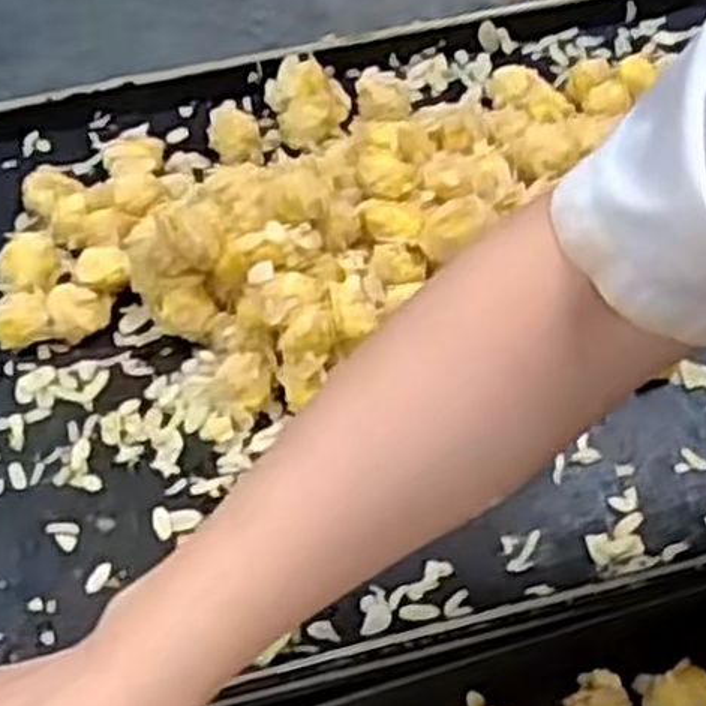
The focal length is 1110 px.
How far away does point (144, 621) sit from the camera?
0.378 metres

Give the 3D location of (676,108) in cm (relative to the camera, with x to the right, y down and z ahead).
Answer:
(9.9, -7.4, 33.4)

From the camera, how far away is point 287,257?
22.85 inches

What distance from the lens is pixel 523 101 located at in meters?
0.679

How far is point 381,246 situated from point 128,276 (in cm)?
15.0

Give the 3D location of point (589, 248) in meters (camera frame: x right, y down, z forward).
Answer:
(0.075, -0.033, 0.348)

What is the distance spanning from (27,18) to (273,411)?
38.6 centimetres

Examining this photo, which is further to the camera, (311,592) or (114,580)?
(114,580)

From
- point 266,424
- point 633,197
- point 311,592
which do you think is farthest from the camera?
point 266,424

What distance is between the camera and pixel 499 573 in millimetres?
537

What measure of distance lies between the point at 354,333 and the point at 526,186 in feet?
0.439

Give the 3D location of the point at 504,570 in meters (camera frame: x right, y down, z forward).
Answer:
(0.074, 0.106, 0.537)

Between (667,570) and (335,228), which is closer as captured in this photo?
(667,570)

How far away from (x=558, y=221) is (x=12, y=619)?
337mm

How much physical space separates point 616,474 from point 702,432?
0.169 feet

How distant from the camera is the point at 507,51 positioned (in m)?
0.737

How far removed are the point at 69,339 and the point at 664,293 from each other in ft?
1.240

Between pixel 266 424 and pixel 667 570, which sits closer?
pixel 667 570

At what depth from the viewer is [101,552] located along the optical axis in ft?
1.825

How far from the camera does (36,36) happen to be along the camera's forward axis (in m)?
0.788

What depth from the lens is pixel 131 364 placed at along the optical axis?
0.619 metres

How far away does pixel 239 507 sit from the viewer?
38.3 centimetres

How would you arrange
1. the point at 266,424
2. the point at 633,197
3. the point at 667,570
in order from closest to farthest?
the point at 633,197
the point at 667,570
the point at 266,424
